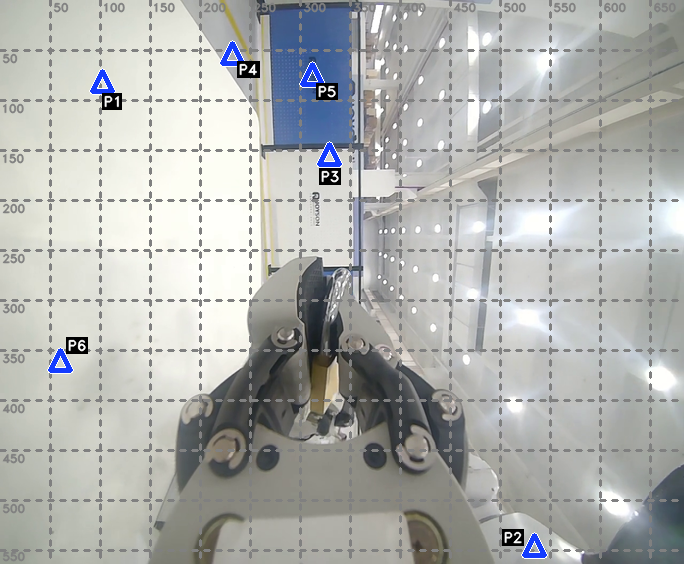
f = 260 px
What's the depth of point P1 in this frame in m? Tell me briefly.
The camera depth at point P1 is 0.19 metres.
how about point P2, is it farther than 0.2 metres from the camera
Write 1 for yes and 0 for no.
1
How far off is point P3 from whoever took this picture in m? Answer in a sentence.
Relative to the camera, point P3 sits at a depth of 2.92 metres.
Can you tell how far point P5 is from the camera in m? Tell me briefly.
Point P5 appears at a camera distance of 2.73 metres.
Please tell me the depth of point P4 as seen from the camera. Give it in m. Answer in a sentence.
From the viewpoint of this photo, point P4 is 2.04 metres away.
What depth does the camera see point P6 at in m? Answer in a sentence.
The picture puts point P6 at a depth of 0.17 metres.
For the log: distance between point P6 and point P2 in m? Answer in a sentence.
In the real scene, point P6 and point P2 are separated by 0.64 metres, point to point.
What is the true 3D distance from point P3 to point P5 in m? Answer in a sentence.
The direct distance between point P3 and point P5 works out to 0.87 metres.
